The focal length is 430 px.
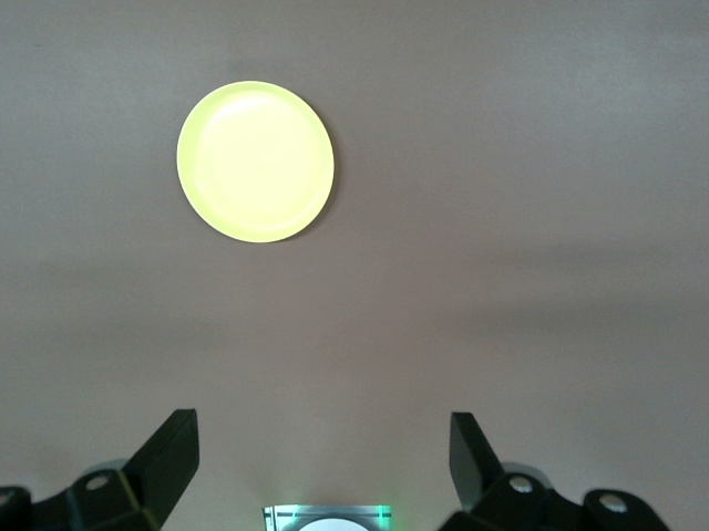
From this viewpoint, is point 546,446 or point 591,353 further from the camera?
point 546,446

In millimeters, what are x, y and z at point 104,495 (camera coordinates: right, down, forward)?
(-60, 54, 101)

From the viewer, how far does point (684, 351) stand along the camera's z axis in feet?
1.861

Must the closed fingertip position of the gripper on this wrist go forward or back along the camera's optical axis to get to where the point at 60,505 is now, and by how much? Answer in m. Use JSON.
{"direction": "back", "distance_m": 0.062}

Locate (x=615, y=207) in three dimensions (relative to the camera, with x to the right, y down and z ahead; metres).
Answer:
(0.316, -0.073, 0.521)

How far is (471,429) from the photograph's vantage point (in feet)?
0.430

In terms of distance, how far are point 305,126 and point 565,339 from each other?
16.99 inches

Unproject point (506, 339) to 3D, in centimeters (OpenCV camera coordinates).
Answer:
(19.9, 9.6, 56.9)

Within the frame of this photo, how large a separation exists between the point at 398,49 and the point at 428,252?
0.240 m

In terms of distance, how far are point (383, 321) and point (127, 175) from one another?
14.60 inches

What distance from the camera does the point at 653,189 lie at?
51.4 centimetres

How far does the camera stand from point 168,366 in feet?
1.944

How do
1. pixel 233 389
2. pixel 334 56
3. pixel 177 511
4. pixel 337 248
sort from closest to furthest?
pixel 334 56 → pixel 337 248 → pixel 233 389 → pixel 177 511

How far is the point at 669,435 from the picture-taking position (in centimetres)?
60.0

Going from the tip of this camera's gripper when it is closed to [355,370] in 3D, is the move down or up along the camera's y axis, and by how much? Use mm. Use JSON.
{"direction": "down", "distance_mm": 81}

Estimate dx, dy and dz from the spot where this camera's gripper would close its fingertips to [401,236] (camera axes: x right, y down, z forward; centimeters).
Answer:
(6.6, -9.9, 37.3)

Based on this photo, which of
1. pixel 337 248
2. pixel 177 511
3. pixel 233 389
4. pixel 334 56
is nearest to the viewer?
pixel 334 56

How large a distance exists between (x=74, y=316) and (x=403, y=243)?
1.490ft

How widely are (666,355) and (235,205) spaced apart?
0.599 m

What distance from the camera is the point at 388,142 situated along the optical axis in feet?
1.669

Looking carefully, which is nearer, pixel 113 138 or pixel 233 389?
pixel 113 138

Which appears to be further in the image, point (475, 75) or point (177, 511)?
point (177, 511)

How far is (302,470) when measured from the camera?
0.630m

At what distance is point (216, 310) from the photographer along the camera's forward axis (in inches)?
22.41

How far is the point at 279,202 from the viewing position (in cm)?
52.8

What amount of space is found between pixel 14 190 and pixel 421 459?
0.651 meters

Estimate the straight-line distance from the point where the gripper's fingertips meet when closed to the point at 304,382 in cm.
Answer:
44.5
